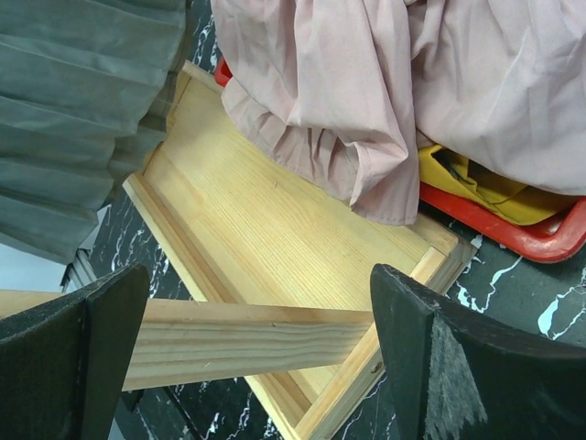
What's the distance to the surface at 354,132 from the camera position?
approximately 24.5 centimetres
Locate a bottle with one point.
not in the image
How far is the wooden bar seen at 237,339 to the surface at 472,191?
approximately 19.2 centimetres
